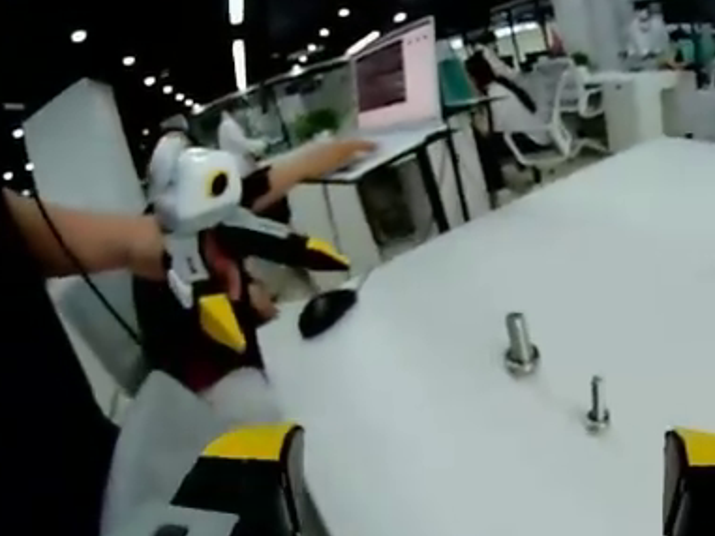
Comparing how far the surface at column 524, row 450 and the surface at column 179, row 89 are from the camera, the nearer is the surface at column 524, row 450.
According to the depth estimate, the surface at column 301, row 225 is two hundred nineteen centimetres from the camera.
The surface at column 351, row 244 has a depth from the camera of two hundred seventeen centimetres.
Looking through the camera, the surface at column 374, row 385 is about forty-three centimetres away.
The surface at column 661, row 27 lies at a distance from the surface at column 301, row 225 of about three hundred eighty centimetres.
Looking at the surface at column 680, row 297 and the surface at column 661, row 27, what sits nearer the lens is the surface at column 680, row 297.
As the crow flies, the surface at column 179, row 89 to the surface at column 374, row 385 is four hundred sixty-nine centimetres.
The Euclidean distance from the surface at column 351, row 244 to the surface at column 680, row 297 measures one hundred eighty-seven centimetres.
